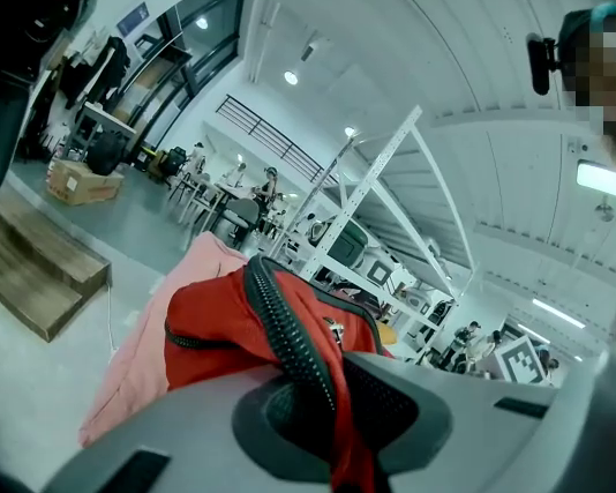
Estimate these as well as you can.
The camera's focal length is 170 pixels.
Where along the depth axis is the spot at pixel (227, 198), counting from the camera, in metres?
2.55 metres.
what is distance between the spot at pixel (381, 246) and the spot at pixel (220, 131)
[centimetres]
603 centimetres.
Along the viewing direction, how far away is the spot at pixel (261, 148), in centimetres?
540 centimetres.
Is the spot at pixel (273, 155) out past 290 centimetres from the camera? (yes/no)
Yes.
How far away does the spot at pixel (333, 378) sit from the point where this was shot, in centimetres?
8 centimetres.
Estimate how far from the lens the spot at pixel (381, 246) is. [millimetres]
1612 millimetres.
